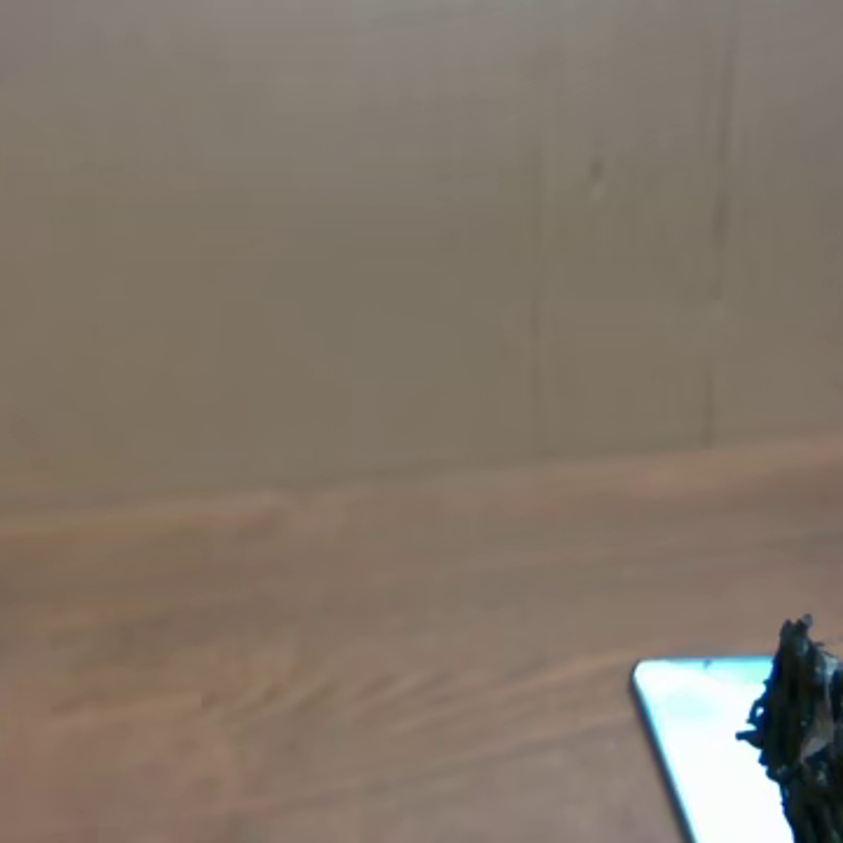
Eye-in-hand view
[request] If the end effector travels 30 cm straight along where it's pointed, does it stop short of the phone located at (x=696, y=691)? Yes or no?
[reply] No
[request] Based on this wrist cam shot, is the phone located at (x=696, y=691) left of where the TCP is now? Yes or no?
[reply] No
[request] Does the robot need to move its hand up or down, as its camera sees things, to point at the phone located at (x=696, y=691)?
[reply] Down
